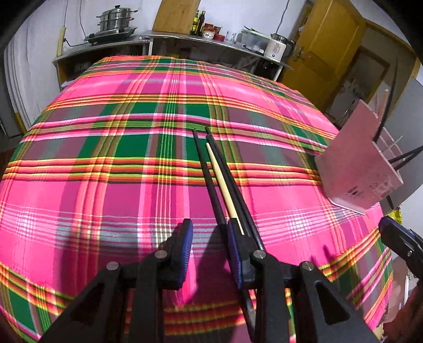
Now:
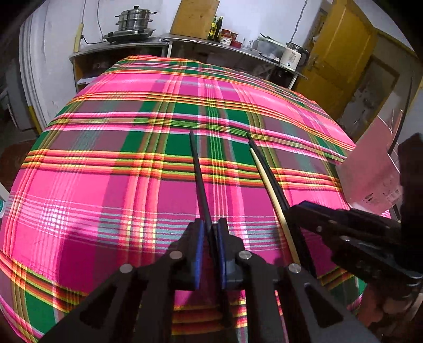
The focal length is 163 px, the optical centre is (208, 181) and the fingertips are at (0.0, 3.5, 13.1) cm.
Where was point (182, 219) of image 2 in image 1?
[124, 222]
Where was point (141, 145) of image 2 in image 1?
[95, 149]
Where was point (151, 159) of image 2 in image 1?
[101, 163]
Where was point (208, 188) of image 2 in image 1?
[152, 189]
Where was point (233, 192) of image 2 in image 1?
[179, 192]
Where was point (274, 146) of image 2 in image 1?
[236, 139]
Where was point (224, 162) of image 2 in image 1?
[173, 160]
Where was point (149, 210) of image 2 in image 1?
[96, 213]
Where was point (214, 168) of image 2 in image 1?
[160, 167]
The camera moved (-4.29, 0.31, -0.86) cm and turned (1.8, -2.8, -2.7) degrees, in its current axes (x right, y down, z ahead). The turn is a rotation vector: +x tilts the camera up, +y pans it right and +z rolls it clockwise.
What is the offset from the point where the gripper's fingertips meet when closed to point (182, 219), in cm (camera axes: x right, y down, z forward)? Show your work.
Match in image 1: (124, 222)
Lens distortion: too large to triangulate
Estimated depth ≈ 12.5 cm
Right of the camera = (x - centre x) · depth / focal length = (182 - 208) · 12.5 / 163 = -2.0 cm
Down from the camera = (y - centre y) · depth / focal length = (219 - 181) · 12.5 / 163 = 2.9 cm
Offset = (right, down, depth) - fingertips = (-2.0, 2.9, 12.5) - (0.0, 3.5, 13.1) = (-2.0, -0.6, -0.6) cm
Between the fingers? maybe
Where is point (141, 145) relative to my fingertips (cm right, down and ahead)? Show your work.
Match in image 1: (95, 149)
Lens distortion: too large to triangulate
Estimated depth ≈ 15.9 cm
Right of the camera ≈ -7.1 cm
Down from the camera ≈ -3.8 cm
Offset = (right, down, depth) - fingertips = (-7.1, -3.8, 15.9) - (0.0, 3.5, 13.1) = (-7.1, -7.3, 2.8) cm
Between the fingers? no
